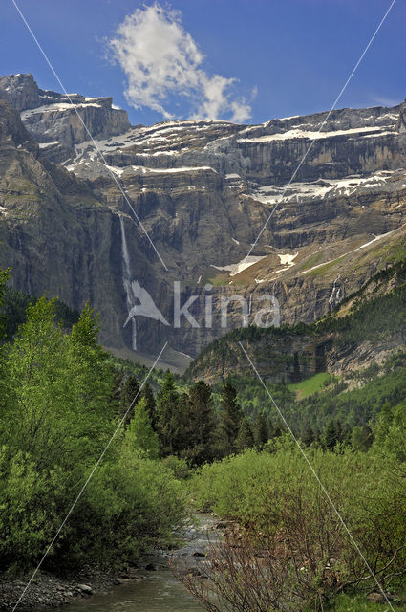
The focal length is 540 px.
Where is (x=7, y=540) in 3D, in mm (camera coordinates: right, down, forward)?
(-7803, 9344, 21438)

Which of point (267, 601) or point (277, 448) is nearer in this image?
point (267, 601)

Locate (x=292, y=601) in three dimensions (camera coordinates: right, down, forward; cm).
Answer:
(307, 1010, 1838)

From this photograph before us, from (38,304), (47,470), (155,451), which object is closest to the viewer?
(47,470)

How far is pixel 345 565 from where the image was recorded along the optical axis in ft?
63.0

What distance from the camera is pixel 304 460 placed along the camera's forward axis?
35531mm

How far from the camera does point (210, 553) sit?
64.2ft

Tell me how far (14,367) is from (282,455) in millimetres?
20039

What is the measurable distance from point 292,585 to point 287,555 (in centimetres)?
137

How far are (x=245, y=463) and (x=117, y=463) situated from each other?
47.7 feet

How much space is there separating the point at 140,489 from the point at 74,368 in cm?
877

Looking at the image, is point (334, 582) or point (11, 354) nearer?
point (334, 582)

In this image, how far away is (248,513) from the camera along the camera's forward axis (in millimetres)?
34438

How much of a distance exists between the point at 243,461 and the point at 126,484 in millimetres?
17084

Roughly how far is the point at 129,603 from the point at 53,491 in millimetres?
6376

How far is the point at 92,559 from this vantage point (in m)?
28.4

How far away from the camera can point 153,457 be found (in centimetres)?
7281

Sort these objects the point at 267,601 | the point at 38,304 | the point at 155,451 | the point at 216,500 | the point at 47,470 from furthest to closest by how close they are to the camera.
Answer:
the point at 155,451 → the point at 216,500 → the point at 38,304 → the point at 47,470 → the point at 267,601

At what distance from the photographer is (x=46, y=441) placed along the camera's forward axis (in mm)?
25656

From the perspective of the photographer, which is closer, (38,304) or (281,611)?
(281,611)

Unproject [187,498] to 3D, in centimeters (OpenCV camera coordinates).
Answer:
(-103, 1298, 3628)

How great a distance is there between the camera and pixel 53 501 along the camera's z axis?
24.0 meters

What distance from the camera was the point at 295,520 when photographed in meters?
21.1
